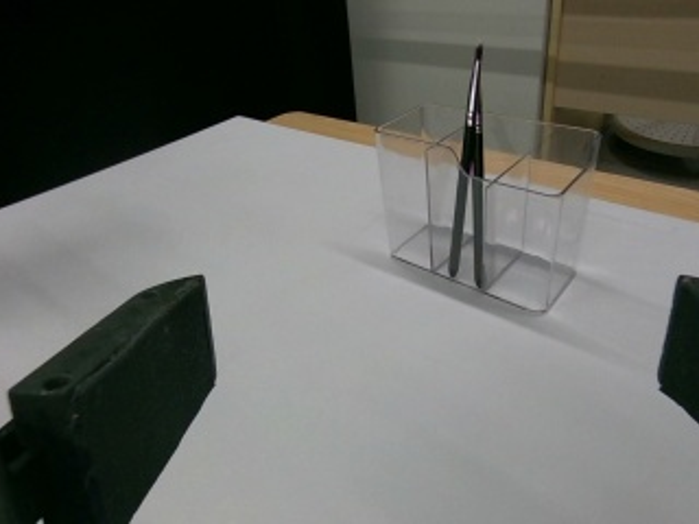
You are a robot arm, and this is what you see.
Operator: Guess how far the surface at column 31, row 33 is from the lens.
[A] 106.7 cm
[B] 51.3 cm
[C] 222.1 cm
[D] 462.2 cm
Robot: A
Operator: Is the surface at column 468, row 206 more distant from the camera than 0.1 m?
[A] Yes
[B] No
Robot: A
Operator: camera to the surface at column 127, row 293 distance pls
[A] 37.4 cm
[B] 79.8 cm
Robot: A
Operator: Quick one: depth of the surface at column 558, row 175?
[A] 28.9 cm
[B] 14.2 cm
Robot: A
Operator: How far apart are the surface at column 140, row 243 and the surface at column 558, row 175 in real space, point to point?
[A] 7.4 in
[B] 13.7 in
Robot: B
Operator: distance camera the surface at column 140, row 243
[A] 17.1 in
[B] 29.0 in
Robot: A
